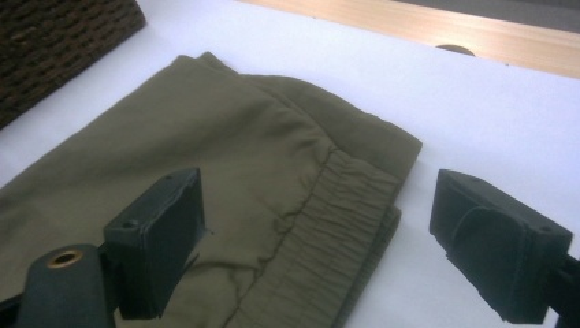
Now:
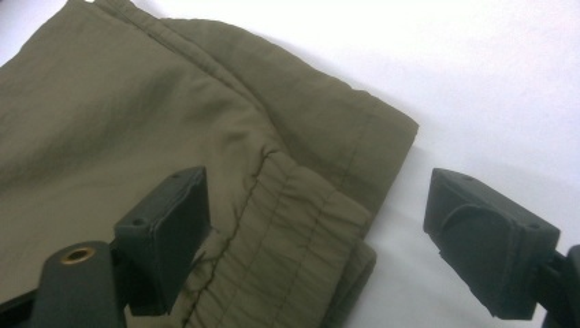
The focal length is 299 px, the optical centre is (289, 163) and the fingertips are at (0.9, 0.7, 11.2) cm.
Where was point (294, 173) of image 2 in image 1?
[351, 160]
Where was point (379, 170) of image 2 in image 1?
[399, 167]
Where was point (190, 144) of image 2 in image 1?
[267, 151]
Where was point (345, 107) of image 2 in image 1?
[378, 129]
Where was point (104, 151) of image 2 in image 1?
[199, 153]
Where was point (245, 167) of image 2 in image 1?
[315, 159]
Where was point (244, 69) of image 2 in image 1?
[308, 106]
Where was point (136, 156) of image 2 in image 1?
[224, 157]
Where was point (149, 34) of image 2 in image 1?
[245, 80]
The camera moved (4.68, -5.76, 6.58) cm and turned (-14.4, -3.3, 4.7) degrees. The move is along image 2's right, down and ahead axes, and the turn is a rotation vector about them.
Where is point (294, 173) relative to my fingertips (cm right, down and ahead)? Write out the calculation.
Same point in image 1: (351, 160)
Lens distortion: small
Corrected for the turn = (351, 160) rotated by (14.4, 3.3, -4.7) degrees = (368, 76)
Disparity in y = 76 − 173 = -97 px
Pixels from centre = 76 − 163 = -87 px
Depth = (focal length × move down − pixels from centre × move ahead) / disparity = (299 × (-5.76) − (-87) × 6.58) / (-97) = (-1722.24 − (-572.46)) / (-97) = -1149.78 / (-97) = 11.9 cm
Right of the camera = (x − centre x) × depth / focal length = (294 − 289) × 11.9 / 299 = 0.2 cm
Down from the camera = (y − centre y) × depth / focal length = (173 − 163) × 11.9 / 299 = 0.4 cm
Offset = (right, down, depth) − fingertips = (0.2, 0.4, 11.9) − (0.9, 0.7, 11.2) = (-0.7, -0.3, 0.7) cm
Between the fingers? maybe
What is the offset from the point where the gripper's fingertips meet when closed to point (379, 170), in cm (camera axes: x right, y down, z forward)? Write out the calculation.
Same point in image 1: (399, 167)
Lens distortion: small
Corrected for the turn = (399, 167) rotated by (14.4, 3.3, -4.7) degrees = (420, 79)
Disparity in y = 79 − 170 = -91 px
Pixels from centre = 79 − 163 = -84 px
Depth = (focal length × move down − pixels from centre × move ahead) / disparity = (299 × (-5.76) − (-84) × 6.58) / (-91) = (-1722.24 − (-552.72)) / (-91) = -1169.52 / (-91) = 12.9 cm
Right of the camera = (x − centre x) × depth / focal length = (379 − 289) × 12.9 / 299 = 3.9 cm
Down from the camera = (y − centre y) × depth / focal length = (170 − 163) × 12.9 / 299 = 0.3 cm
Offset = (right, down, depth) − fingertips = (3.9, 0.3, 12.9) − (0.9, 0.7, 11.2) = (3.0, -0.4, 1.7) cm
Between the fingers? no
